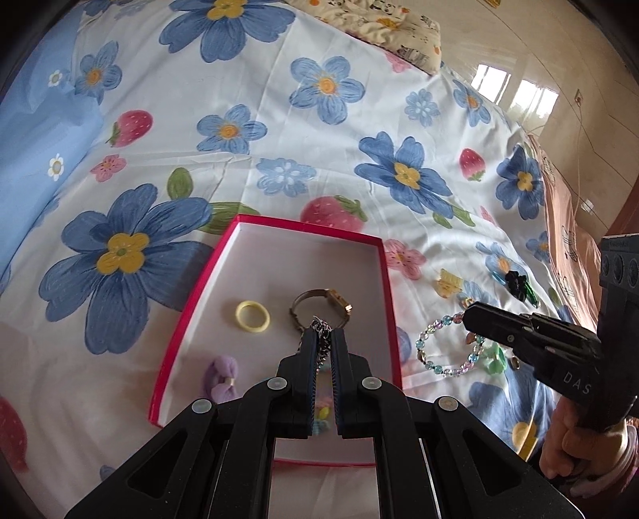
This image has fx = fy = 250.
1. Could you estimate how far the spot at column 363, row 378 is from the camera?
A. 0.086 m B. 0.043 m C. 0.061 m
A.
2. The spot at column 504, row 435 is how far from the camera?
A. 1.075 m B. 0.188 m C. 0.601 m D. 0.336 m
B.
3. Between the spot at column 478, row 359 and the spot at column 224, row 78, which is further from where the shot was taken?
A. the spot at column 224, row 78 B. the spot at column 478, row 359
A.
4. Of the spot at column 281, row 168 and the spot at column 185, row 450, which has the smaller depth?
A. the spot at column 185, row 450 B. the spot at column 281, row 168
A.
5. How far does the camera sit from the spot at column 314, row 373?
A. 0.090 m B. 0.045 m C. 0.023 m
A.
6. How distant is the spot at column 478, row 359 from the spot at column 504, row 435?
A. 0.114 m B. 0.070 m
A.
